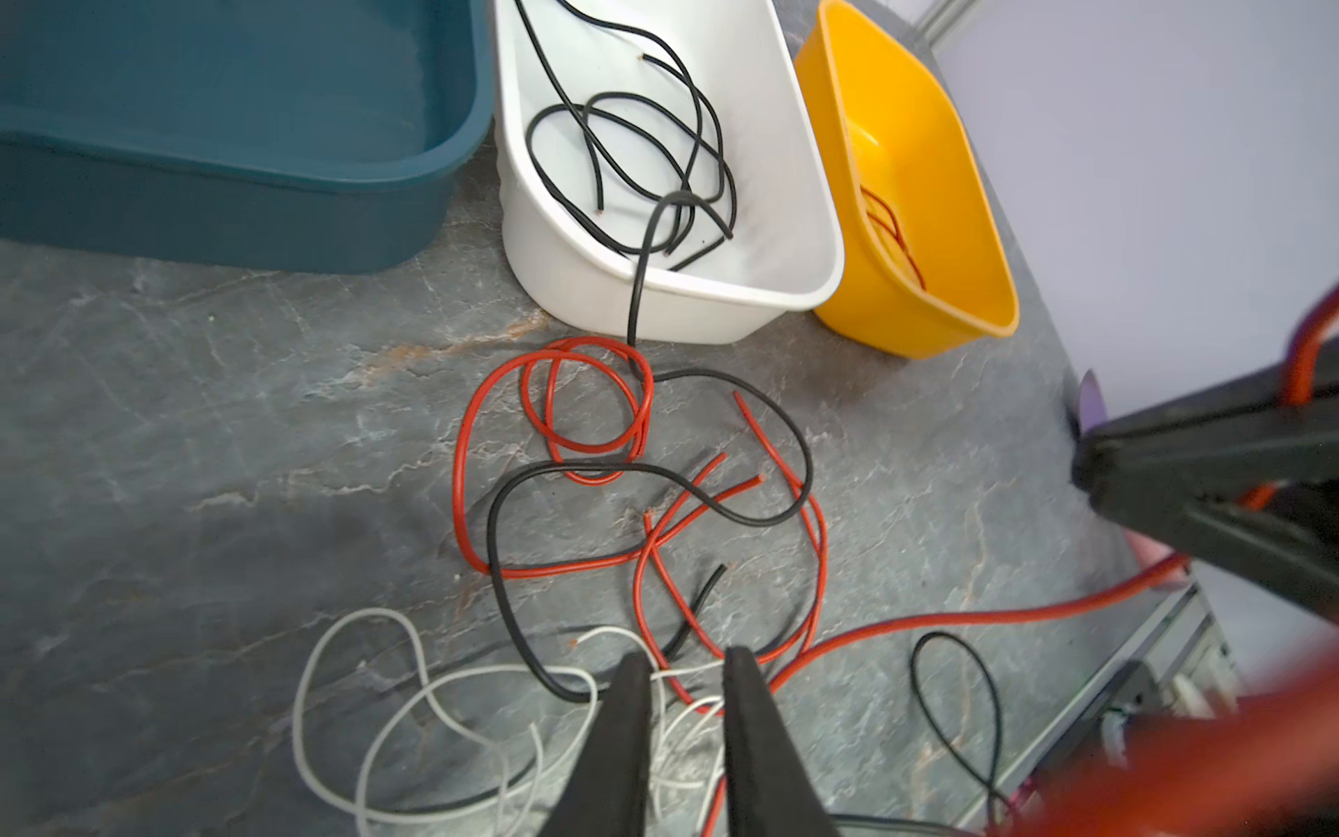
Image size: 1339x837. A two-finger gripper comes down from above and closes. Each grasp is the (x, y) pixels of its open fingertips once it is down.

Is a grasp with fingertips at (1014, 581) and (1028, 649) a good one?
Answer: Yes

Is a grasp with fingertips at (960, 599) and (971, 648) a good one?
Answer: No

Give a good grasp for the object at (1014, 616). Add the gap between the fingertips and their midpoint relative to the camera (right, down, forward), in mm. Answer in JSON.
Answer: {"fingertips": [[1006, 578], [1018, 648]], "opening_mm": 40, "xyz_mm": [221, 124, 312]}

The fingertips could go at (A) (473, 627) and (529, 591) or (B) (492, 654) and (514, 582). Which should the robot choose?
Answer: A

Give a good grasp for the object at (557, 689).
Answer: [[464, 639], [539, 595]]

